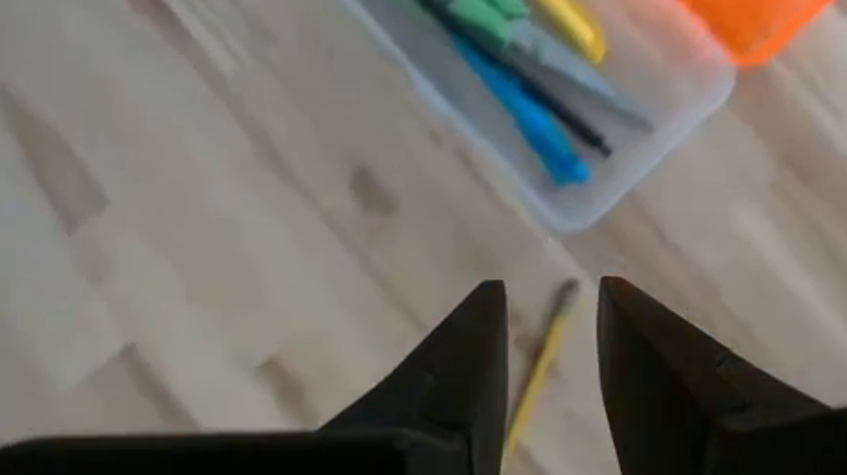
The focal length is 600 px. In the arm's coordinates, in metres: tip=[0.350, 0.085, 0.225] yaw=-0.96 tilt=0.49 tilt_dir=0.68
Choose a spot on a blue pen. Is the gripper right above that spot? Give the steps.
Blue pen: at (509, 96)
Spot straight below the gripper: (525, 283)
Error right in the image ~ -0.008 m
Error up in the image ~ 0.105 m
Image right, in the arm's axes = (cos(yaw), sin(yaw)) = (cos(-0.96), sin(-0.96)) = (0.574, -0.819)
Image up, in the arm's axes = (-sin(yaw), cos(yaw)) = (0.819, 0.574)
Move = error right * image right + error up * image up = -0.008 * (0.574, -0.819) + 0.105 * (0.819, 0.574) = (0.081, 0.067) m
New position = tip + move = (0.350, 0.085) + (0.081, 0.067) = (0.431, 0.152) m
Length of the move = sqrt(0.081**2 + 0.067**2) = 0.105 m
Lined up (within 0.02 m)? 0.105 >= 0.02, so no
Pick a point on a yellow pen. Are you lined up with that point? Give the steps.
Yellow pen: at (553, 0)
Spot straight below the gripper: (525, 283)
Error right in the image ~ 0.017 m
Error up in the image ~ 0.160 m
Image right, in the arm's axes = (cos(yaw), sin(yaw)) = (cos(-0.96), sin(-0.96)) = (0.574, -0.819)
Image up, in the arm's axes = (-sin(yaw), cos(yaw)) = (0.819, 0.574)
Move = error right * image right + error up * image up = 0.017 * (0.574, -0.819) + 0.160 * (0.819, 0.574) = (0.141, 0.078) m
New position = tip + move = (0.350, 0.085) + (0.141, 0.078) = (0.491, 0.163) m
Length of the move = sqrt(0.141**2 + 0.078**2) = 0.161 m
Lined up (within 0.02 m)? 0.161 >= 0.02, so no
